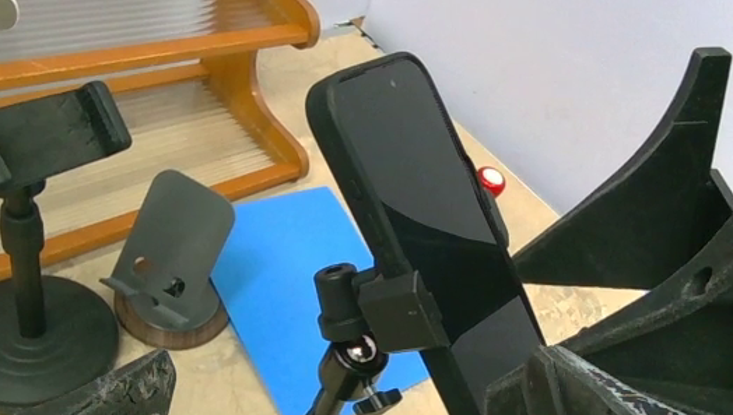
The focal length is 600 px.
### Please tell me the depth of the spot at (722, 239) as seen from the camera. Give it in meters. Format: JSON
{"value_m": 0.145}

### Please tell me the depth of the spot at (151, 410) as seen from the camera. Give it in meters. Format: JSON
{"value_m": 0.131}

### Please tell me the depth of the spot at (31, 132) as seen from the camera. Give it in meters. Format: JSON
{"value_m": 0.289}

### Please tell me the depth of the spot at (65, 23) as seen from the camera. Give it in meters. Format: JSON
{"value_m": 0.475}

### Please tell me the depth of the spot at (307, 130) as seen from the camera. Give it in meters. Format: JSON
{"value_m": 0.718}

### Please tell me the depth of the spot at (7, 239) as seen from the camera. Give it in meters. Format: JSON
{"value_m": 0.347}

